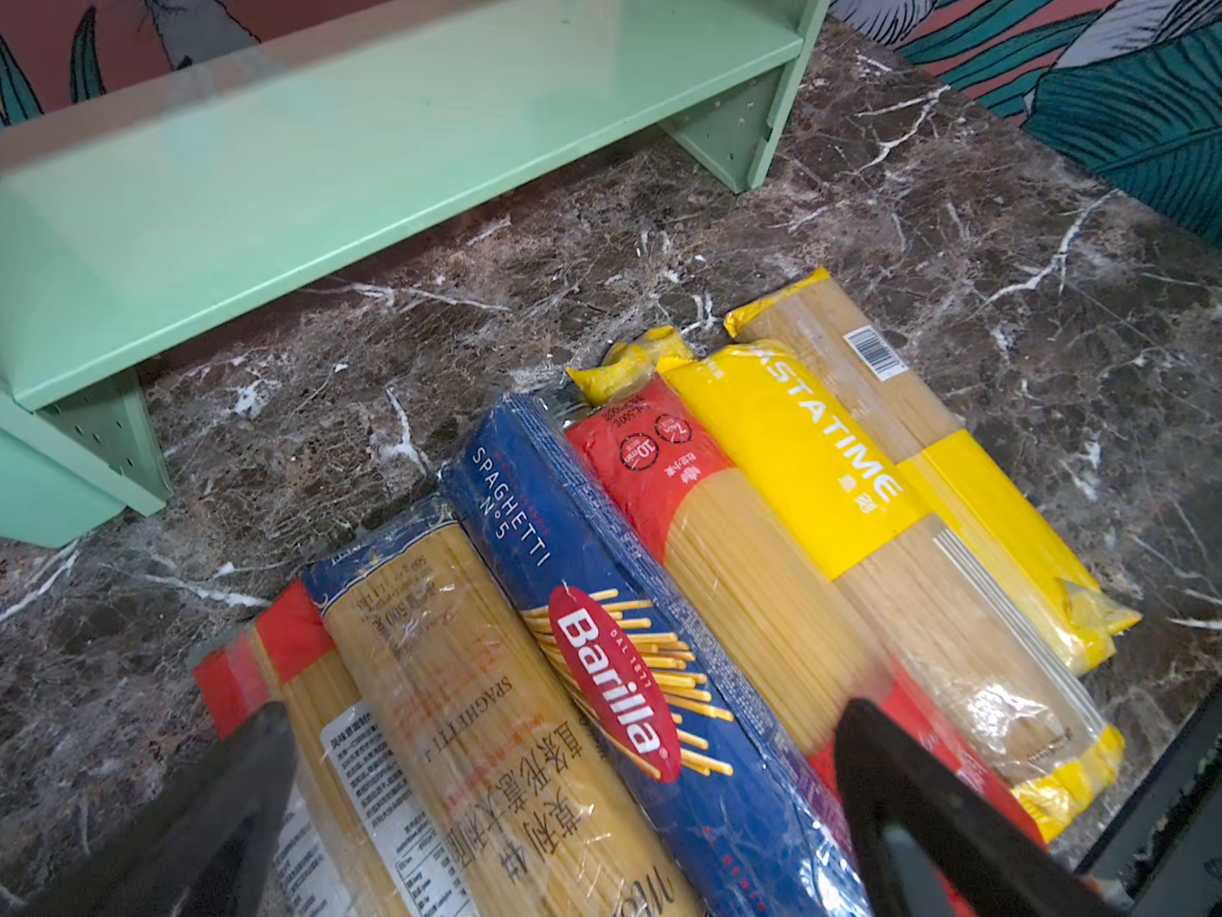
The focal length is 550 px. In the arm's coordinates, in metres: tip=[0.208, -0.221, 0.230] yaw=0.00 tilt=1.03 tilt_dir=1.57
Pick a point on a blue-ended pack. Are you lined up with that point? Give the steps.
Blue-ended pack: at (731, 794)
Spot straight below the gripper: (554, 765)
Offset right in the picture ≈ 0.067 m
Offset up in the picture ≈ -0.010 m
Picture right, in the arm's axes = (cos(yaw), sin(yaw)) = (cos(0.00), sin(0.00)) = (1.000, 0.000)
Picture up, in the arm's axes = (-sin(yaw), cos(yaw)) = (0.000, 1.000)
Move = offset right × picture right + offset up × picture up = 0.067 × (1.000, 0.000) + (-0.010) × (0.000, 1.000) = (0.067, -0.010) m
Goal = tip + move = (0.208, -0.221) + (0.067, -0.010) = (0.275, -0.231) m
Length of the move = √(0.067² + (-0.010)²) = 0.068 m
Lined up (within 0.02 m)? 0.068 ≥ 0.02, so no
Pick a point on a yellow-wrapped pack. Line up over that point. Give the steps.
Yellow-wrapped pack: at (807, 314)
Spot straight below the gripper: (554, 765)
Offset right in the picture ≈ 0.178 m
Offset up in the picture ≈ 0.251 m
Picture right, in the arm's axes = (cos(yaw), sin(yaw)) = (cos(0.00), sin(0.00)) = (1.000, 0.000)
Picture up, in the arm's axes = (-sin(yaw), cos(yaw)) = (0.000, 1.000)
Move = offset right × picture right + offset up × picture up = 0.178 × (1.000, 0.000) + 0.251 × (0.000, 1.000) = (0.178, 0.251) m
Goal = tip + move = (0.208, -0.221) + (0.178, 0.251) = (0.386, 0.030) m
Length of the move = √(0.178² + 0.251²) = 0.308 m
Already lined up (within 0.02 m)? 0.308 ≥ 0.02, so no
